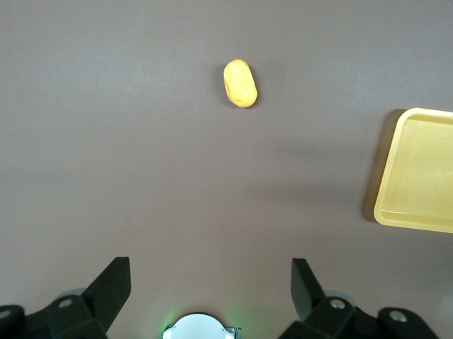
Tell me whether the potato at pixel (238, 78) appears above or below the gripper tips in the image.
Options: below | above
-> above
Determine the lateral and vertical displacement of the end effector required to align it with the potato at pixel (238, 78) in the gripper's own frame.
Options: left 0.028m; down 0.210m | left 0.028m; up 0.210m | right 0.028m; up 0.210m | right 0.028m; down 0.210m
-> right 0.028m; up 0.210m
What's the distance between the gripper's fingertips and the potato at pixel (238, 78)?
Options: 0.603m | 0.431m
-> 0.431m
